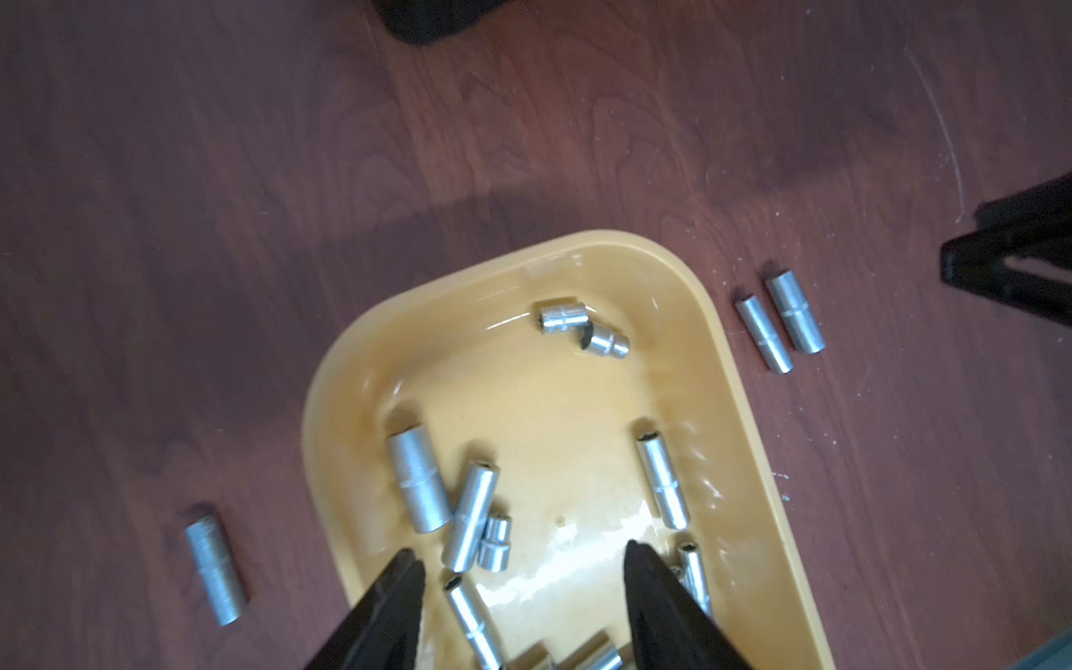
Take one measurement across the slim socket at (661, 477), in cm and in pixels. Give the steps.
Actual span ≈ 5.2 cm
Edges: (647, 434), (680, 529)
Apparent span = sqrt((680 - 647)^2 + (529 - 434)^2) = 101 px
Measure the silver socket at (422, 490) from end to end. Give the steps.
Actual span ≈ 4.7 cm
Edges: (404, 431), (435, 529)
Apparent span = sqrt((435 - 404)^2 + (529 - 431)^2) = 103 px
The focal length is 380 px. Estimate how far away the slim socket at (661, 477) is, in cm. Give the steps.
Distance from the camera = focal length * actual span / apparent span = 380 * 5.2 / 101 = 19.6 cm
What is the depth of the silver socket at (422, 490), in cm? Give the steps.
Distance from the camera = focal length * actual span / apparent span = 380 * 4.7 / 103 = 17.3 cm
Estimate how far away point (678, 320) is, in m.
0.17
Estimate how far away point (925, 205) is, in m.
0.24
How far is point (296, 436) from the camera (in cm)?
19.0
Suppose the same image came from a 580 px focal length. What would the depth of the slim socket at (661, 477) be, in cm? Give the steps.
Distance from the camera = focal length * actual span / apparent span = 580 * 5.2 / 101 = 29.9 cm
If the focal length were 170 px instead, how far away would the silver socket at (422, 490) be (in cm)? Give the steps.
Distance from the camera = focal length * actual span / apparent span = 170 * 4.7 / 103 = 7.8 cm
